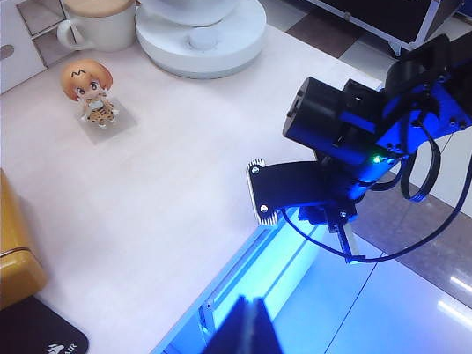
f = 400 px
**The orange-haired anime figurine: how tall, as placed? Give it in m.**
about 0.097 m

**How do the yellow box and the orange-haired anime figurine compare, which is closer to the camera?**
the yellow box

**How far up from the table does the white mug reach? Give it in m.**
about 0.063 m

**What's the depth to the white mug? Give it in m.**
about 0.616 m

